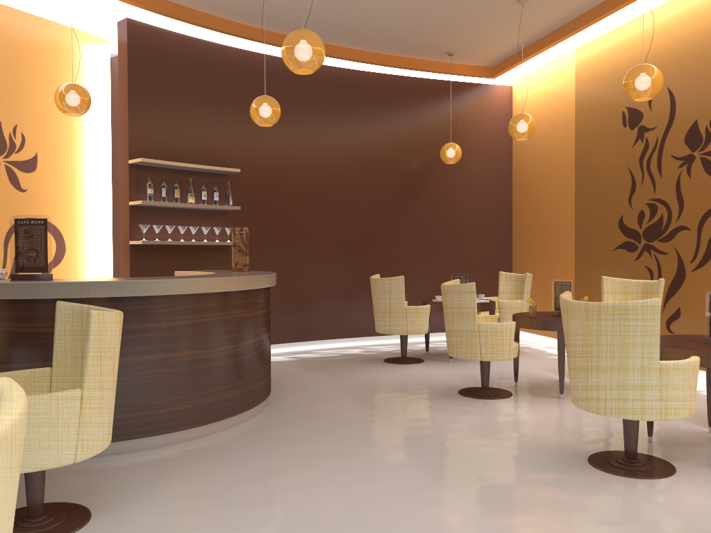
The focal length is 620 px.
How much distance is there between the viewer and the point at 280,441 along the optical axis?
4131mm

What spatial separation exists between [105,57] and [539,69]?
5.72 m

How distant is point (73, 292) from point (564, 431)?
3384 millimetres

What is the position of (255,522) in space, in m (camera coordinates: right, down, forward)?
(-0.47, 1.20, 2.88)

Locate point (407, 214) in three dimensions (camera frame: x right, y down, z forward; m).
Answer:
(0.75, -0.75, 8.83)

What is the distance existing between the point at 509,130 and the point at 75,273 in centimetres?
507

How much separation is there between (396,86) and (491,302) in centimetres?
349

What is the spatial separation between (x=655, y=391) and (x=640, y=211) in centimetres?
406

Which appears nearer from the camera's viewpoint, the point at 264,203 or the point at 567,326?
the point at 567,326

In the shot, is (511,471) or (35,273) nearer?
(511,471)

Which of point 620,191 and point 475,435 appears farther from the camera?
point 620,191

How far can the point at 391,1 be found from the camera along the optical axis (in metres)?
6.69

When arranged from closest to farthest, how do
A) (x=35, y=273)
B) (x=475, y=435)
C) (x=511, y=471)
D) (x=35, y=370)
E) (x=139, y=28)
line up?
1. (x=35, y=370)
2. (x=511, y=471)
3. (x=35, y=273)
4. (x=475, y=435)
5. (x=139, y=28)

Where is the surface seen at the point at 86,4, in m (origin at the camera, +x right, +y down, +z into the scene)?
(-2.81, -2.74, 6.43)

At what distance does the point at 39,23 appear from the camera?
654cm

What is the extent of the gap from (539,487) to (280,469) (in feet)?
4.76

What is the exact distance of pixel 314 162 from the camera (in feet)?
26.9

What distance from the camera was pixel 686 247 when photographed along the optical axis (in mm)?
6212

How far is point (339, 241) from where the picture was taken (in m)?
8.40

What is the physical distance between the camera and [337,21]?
7.24 metres

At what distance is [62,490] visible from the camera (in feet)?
10.8

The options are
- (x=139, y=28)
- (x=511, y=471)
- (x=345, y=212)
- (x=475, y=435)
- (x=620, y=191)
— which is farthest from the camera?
(x=345, y=212)

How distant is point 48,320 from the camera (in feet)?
12.2
